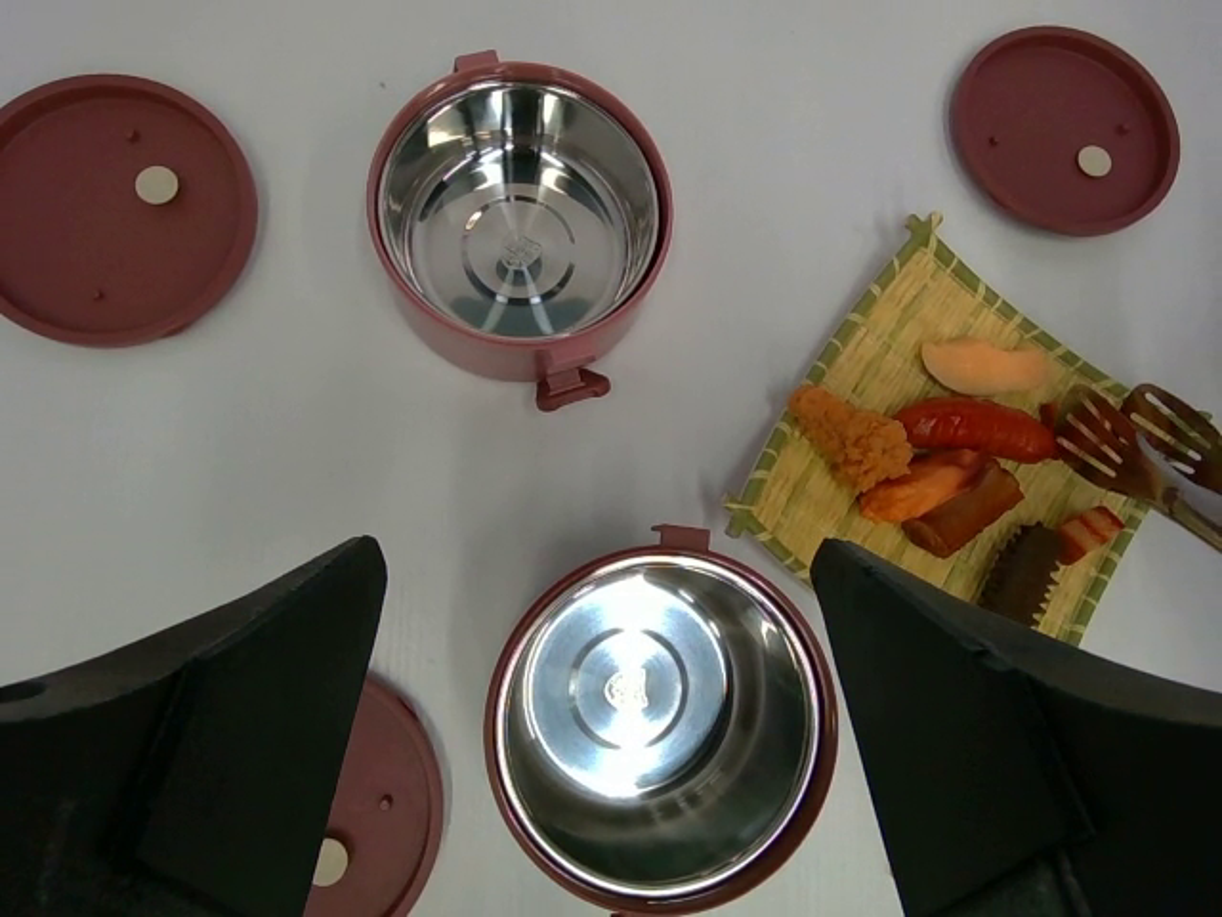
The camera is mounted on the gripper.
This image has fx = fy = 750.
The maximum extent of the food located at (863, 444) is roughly 0.060m.
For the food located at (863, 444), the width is 0.034m.
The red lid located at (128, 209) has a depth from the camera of 0.384m.
